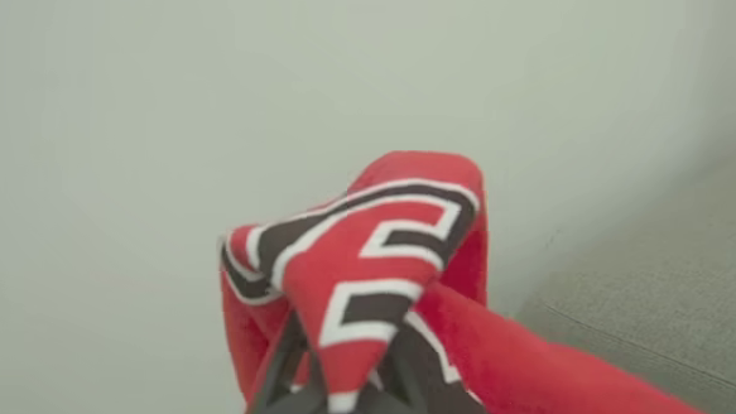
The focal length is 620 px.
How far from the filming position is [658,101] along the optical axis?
3.609 feet

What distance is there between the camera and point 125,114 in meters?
0.613

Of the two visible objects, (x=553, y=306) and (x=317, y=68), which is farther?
(x=317, y=68)

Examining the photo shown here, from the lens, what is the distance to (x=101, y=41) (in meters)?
0.588

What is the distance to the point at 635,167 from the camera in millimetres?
1105

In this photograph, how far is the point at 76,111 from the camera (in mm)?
587

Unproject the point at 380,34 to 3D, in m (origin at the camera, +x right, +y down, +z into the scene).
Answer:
(0.015, -0.204, 0.753)

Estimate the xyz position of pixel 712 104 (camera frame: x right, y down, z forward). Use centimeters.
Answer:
(66.1, -19.6, 120.6)

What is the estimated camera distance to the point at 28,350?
60.0cm

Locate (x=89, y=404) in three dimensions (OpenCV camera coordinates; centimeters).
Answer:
(-30.7, 21.7, 64.4)

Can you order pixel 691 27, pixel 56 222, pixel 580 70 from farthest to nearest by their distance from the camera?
pixel 691 27
pixel 580 70
pixel 56 222

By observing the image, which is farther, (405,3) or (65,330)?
(405,3)

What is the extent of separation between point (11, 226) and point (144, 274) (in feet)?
0.455

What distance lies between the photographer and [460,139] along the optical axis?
83.9 cm

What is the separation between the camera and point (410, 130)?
0.807 metres

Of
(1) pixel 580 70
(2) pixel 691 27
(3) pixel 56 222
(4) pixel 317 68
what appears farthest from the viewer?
(2) pixel 691 27

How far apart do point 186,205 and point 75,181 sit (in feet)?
0.378

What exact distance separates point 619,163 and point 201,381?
783 millimetres

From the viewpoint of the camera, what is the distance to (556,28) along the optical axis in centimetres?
91.3

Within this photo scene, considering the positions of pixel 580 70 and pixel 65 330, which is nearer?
pixel 65 330

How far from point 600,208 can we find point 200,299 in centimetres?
71.2

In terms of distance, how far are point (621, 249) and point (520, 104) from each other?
326 mm

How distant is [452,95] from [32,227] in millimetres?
531
